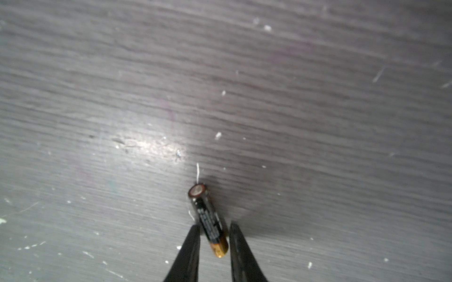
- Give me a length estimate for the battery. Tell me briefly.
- Estimated 4.3 cm.
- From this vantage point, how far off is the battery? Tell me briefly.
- Estimated at 7.7 cm.
